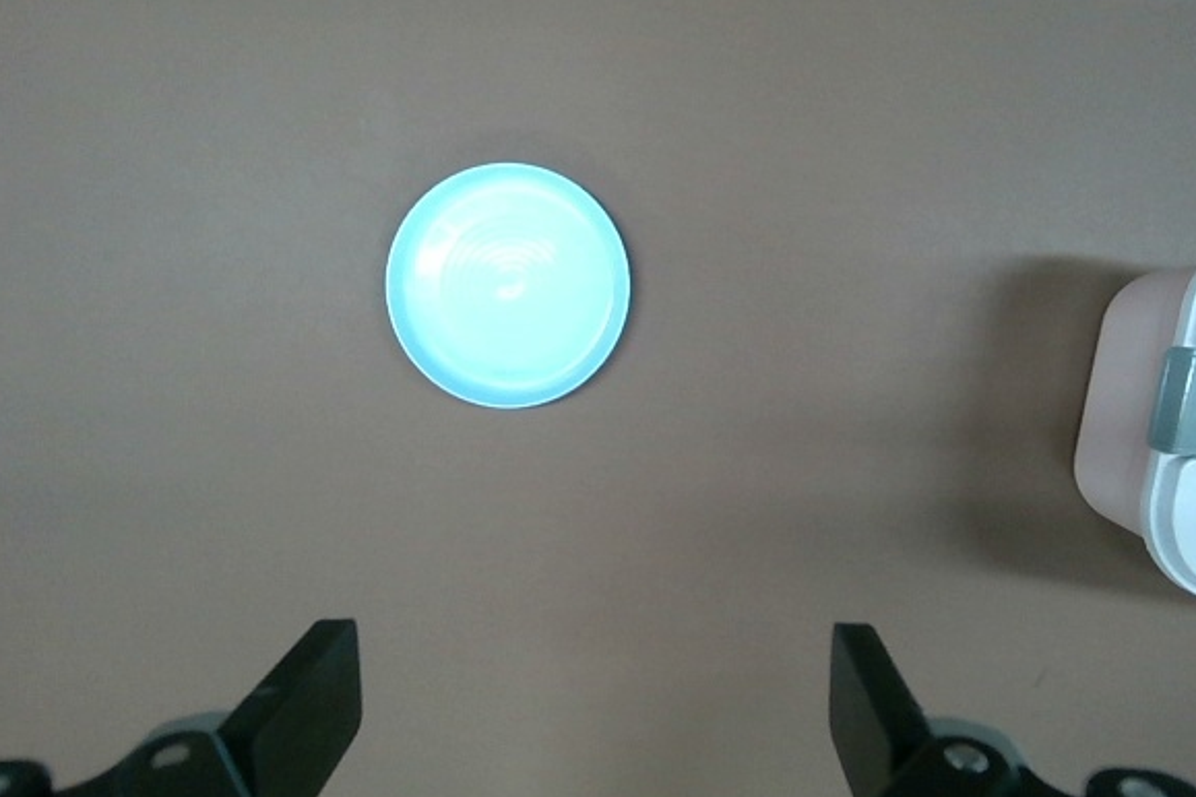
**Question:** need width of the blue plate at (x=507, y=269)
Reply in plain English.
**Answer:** Maybe 18.4 cm.

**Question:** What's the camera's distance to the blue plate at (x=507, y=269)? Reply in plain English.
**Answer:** 61.7 cm or so.

